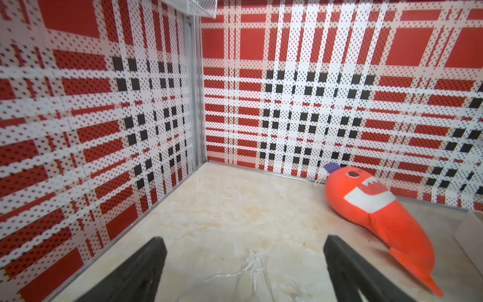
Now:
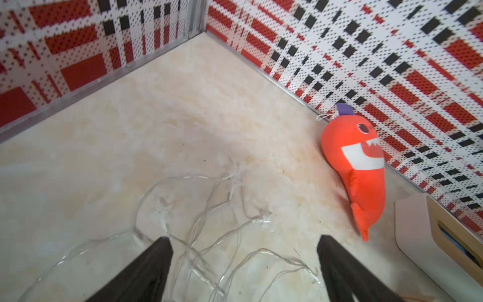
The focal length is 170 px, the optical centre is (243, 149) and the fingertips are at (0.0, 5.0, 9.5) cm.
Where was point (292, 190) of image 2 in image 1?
[320, 261]
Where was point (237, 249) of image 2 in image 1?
out of view
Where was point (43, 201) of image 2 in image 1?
out of view
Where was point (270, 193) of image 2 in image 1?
[297, 272]
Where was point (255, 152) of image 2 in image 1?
[269, 235]
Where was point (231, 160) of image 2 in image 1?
[247, 250]
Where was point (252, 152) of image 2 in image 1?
[266, 235]
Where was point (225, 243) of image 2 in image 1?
out of view
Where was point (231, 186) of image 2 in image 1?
[253, 276]
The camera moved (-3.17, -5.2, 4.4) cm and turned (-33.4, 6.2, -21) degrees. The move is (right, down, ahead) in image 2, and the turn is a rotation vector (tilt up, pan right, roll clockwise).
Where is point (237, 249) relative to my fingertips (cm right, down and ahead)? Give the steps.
In image 1: out of view, so can't triangulate
Estimated depth: about 22.3 cm
Right of the camera: about -0.8 cm
Down from the camera: about 12.3 cm
From the fingertips = (right, down, depth) - fingertips = (-0.8, 12.3, 22.3) - (0.0, 5.0, 9.5) = (-0.8, 7.3, 12.8) cm
Would the fingertips close on that exact spot? no
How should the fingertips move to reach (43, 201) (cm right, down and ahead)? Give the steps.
In image 1: out of view, so can't triangulate
Estimated depth: about 17.2 cm
Right of the camera: about -20.4 cm
Down from the camera: about 5.0 cm
From the fingertips = (right, down, depth) - fingertips = (-20.4, 5.0, 17.2) - (0.0, 5.0, 9.5) = (-20.4, 0.0, 7.7) cm
Would the fingertips close on that exact spot? no
